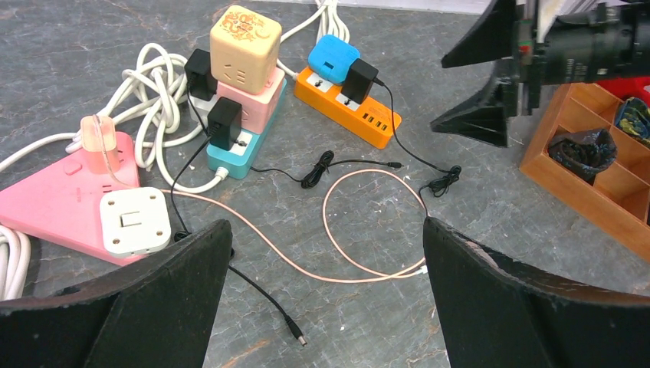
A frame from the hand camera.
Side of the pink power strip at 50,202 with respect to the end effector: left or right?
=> Left.
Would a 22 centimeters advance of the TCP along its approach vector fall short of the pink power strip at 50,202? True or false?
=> False.
